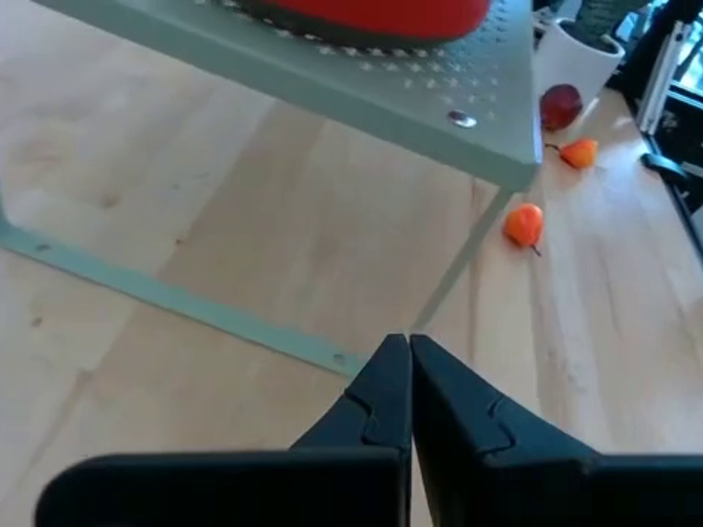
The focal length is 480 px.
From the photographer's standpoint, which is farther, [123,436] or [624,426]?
[624,426]

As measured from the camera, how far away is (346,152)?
40.1 centimetres

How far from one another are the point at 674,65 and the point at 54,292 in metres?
0.76

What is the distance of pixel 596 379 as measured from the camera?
30.6 centimetres

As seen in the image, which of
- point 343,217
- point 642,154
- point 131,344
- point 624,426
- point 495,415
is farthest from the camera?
point 642,154

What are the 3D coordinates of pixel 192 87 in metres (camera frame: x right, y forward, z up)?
(-0.134, 0.402, 0.149)

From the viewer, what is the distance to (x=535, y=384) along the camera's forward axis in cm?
29.0

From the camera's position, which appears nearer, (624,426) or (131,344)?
(131,344)

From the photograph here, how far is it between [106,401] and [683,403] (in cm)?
35.2

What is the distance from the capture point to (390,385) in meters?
0.08

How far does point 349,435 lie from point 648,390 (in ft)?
1.07

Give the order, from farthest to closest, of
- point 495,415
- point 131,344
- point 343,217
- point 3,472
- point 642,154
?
point 642,154 > point 343,217 > point 131,344 > point 3,472 > point 495,415

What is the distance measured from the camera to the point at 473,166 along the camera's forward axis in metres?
0.16

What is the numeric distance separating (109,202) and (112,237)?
30 millimetres

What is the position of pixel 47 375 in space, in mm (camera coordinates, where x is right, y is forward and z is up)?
(-140, 219, -52)

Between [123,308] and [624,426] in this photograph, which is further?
[624,426]

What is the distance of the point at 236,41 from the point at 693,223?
1.703 ft

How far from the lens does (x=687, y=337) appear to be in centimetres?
35.9

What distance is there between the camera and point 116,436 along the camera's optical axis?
0.21 metres

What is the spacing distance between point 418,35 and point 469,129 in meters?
0.04

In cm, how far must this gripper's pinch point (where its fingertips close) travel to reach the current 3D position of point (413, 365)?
2.1

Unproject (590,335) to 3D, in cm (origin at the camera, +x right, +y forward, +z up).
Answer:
(17.0, 33.2, -5.2)

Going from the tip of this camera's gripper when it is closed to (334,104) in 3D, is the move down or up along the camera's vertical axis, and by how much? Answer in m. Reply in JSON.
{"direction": "up", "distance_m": 0.073}

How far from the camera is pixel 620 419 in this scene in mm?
288

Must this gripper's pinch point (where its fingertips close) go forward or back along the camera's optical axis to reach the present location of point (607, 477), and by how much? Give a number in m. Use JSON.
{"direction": "back", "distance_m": 0.074}

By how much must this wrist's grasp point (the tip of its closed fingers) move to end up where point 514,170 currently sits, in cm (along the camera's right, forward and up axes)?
(4.2, 4.8, 5.1)

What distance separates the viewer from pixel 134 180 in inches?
12.38
